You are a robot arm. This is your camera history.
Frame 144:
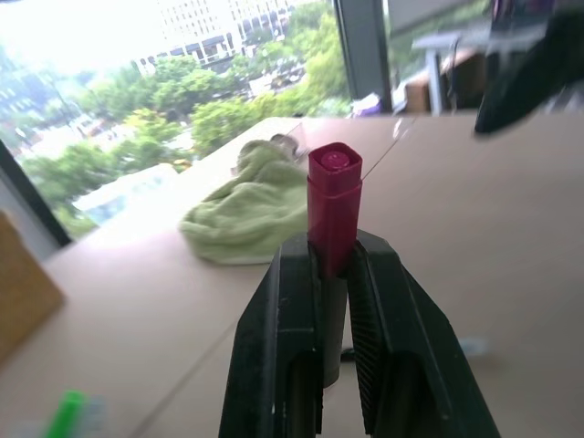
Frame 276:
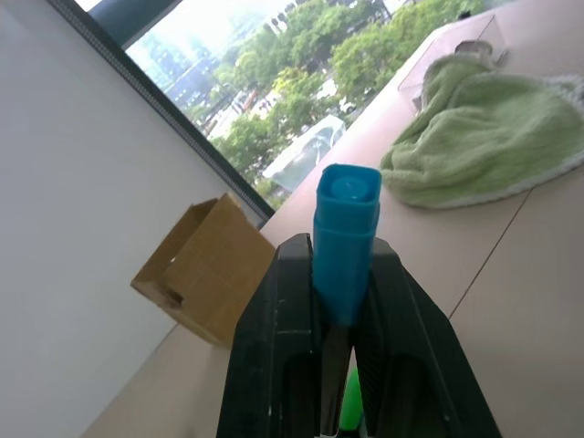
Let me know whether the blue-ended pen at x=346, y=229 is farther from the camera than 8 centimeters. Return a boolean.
False
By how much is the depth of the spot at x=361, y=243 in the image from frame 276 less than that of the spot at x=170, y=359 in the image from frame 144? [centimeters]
24.9 centimeters
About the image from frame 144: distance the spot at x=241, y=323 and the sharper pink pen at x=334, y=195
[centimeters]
Roughly 3.2 centimeters
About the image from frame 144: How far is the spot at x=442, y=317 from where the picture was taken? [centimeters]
Roughly 6.5 centimeters
